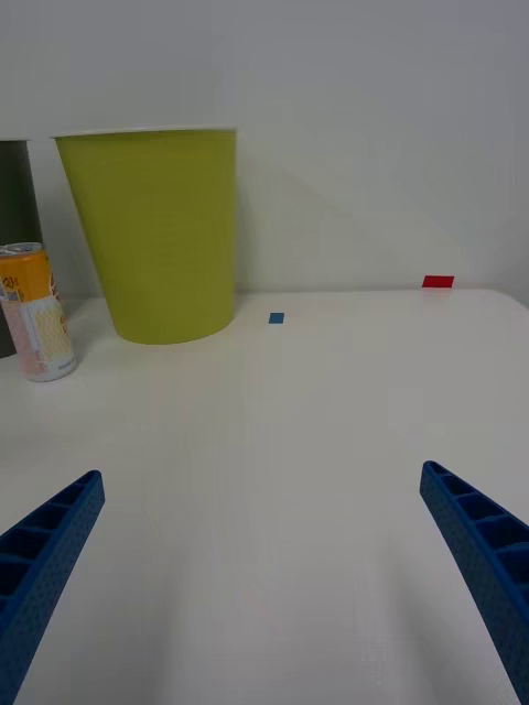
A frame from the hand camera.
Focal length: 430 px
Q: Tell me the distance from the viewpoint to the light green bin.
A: From the look of it, the light green bin is 443 millimeters from the camera.
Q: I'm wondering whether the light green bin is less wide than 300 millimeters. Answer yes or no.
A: Yes
